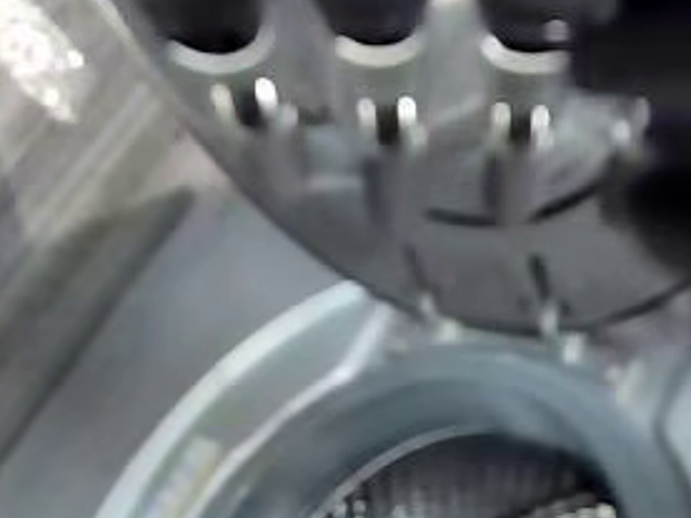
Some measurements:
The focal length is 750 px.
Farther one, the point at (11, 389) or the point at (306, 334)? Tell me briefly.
The point at (11, 389) sits farther back.
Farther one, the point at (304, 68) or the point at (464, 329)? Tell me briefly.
The point at (464, 329) sits farther back.
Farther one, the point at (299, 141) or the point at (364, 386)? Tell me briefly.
The point at (364, 386) sits farther back.
